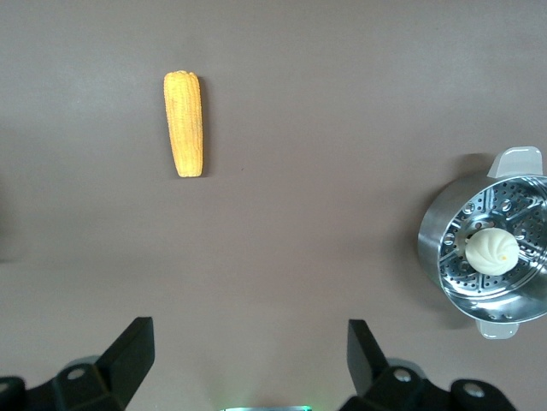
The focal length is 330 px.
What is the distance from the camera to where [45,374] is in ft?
2.12

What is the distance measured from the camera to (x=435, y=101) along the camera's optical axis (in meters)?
0.51

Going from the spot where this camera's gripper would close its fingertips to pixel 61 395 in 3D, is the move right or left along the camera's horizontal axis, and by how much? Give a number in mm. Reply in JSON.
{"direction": "left", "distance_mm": 50}

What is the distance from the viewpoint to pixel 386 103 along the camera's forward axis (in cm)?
51.5

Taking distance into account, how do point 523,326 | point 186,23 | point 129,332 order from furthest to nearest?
point 523,326, point 186,23, point 129,332

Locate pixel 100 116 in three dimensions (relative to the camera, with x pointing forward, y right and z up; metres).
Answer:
(0.522, -0.279, 0.144)

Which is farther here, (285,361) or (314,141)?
(285,361)

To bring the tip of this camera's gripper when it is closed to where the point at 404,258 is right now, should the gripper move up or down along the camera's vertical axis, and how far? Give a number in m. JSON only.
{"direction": "down", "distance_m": 0.030}

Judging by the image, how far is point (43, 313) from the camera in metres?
0.61

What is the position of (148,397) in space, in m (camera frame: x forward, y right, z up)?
(0.657, -0.255, -0.382)

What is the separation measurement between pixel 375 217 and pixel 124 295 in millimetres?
471

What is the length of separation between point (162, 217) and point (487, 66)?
0.57 meters

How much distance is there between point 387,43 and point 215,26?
0.847 ft

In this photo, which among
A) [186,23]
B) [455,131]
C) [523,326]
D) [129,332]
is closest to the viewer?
[129,332]

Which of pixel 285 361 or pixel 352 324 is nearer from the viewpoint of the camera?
pixel 352 324

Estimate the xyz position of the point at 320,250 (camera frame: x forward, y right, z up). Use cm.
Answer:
(57.6, 7.9, -7.6)

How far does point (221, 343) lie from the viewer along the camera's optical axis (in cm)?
62.5

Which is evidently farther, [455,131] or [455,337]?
[455,337]

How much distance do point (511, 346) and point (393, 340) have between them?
0.742 feet

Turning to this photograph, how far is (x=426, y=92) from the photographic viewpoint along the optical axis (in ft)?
1.67

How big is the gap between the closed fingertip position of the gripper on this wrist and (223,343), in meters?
0.51

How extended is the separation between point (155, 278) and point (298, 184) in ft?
1.01

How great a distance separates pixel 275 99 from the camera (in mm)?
515

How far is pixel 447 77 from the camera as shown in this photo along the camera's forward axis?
50.4 cm

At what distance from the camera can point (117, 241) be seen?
57.5cm

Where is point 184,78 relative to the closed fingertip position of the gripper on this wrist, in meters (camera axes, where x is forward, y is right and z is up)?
(0.306, -0.120, 0.243)

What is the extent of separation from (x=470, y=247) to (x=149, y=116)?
569mm
